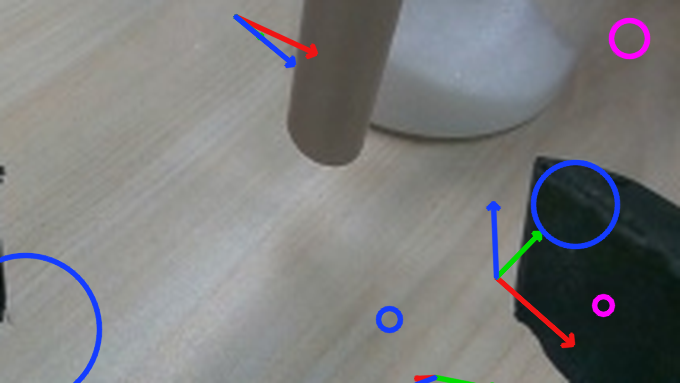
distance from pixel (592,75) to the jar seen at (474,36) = 6.3 cm
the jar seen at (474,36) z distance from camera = 16.8 cm
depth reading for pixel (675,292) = 7.8 cm
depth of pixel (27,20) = 20.2 cm
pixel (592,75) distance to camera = 21.5 cm
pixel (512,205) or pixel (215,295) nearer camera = pixel (215,295)
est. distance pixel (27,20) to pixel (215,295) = 11.3 cm
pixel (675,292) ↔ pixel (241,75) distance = 14.2 cm
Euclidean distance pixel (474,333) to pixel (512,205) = 3.7 cm
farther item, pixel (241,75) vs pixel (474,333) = pixel (241,75)
